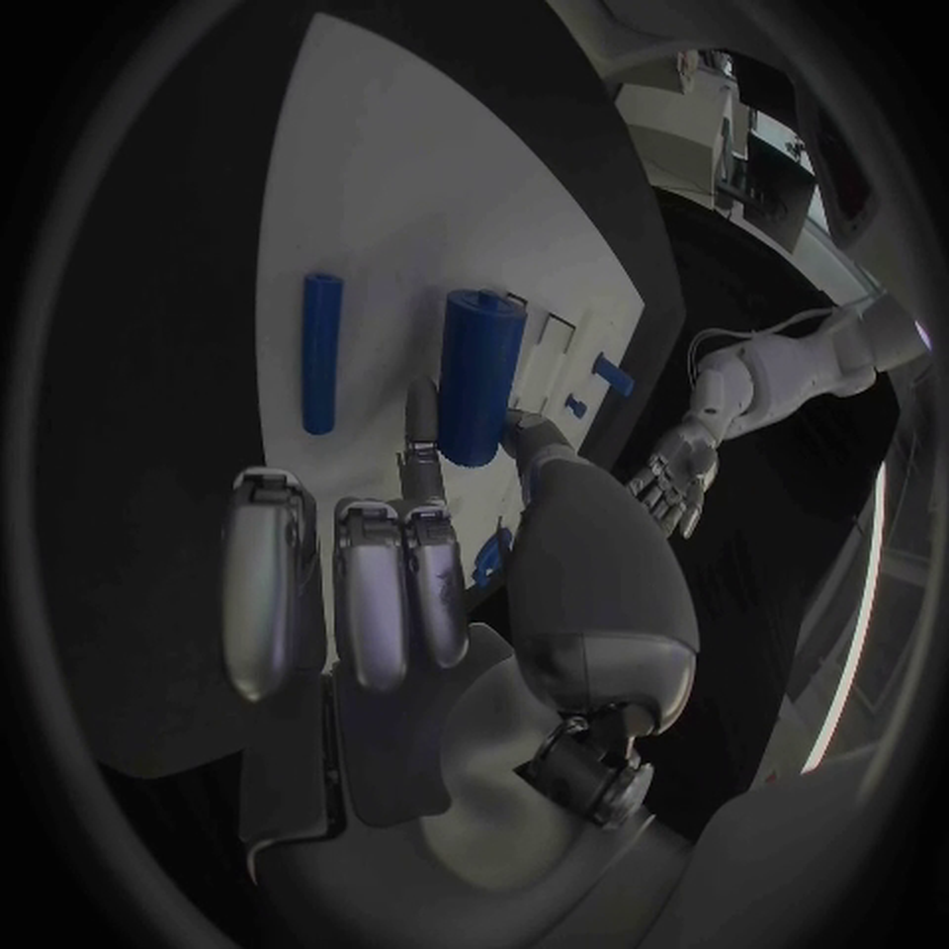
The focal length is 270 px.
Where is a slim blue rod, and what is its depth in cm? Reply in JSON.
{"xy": [321, 352], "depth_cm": 8.6}
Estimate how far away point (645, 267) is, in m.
0.24
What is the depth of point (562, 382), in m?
0.23
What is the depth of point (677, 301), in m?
0.39
